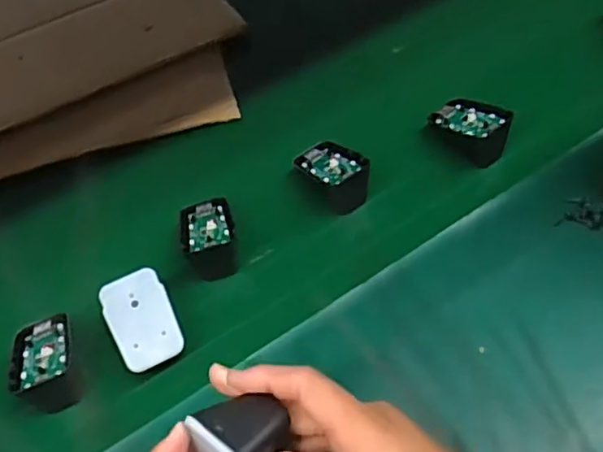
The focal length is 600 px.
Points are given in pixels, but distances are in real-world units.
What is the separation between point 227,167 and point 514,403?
31.6 cm

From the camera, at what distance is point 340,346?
42.5 centimetres

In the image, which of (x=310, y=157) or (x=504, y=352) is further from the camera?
(x=310, y=157)

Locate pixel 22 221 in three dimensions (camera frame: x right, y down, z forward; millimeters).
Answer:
(-256, -4, 554)

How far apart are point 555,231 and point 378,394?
0.190 meters

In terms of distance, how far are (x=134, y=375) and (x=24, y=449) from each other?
96 mm

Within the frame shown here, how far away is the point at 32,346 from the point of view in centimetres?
44.2

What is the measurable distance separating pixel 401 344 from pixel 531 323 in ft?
0.303

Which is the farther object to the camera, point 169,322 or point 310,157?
point 310,157

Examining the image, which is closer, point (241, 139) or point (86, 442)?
point (86, 442)

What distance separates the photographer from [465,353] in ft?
1.362

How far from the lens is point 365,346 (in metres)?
0.425

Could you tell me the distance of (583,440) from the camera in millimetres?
367

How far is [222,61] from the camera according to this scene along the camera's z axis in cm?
64.1

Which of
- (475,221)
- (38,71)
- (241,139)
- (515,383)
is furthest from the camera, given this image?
(38,71)

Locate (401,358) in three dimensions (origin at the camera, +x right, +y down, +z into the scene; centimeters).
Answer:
(7.0, 9.2, 41.9)

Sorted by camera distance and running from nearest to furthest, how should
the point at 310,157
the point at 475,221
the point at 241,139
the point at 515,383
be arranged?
the point at 515,383
the point at 475,221
the point at 310,157
the point at 241,139

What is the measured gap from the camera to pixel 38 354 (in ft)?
1.422

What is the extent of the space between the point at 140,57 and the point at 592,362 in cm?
51.5

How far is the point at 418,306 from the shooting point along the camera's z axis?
1.451 feet

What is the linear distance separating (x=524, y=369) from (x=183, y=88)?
0.422 m

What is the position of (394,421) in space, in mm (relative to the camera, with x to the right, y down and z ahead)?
(45, 95, 292)

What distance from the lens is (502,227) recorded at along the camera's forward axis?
0.469 m
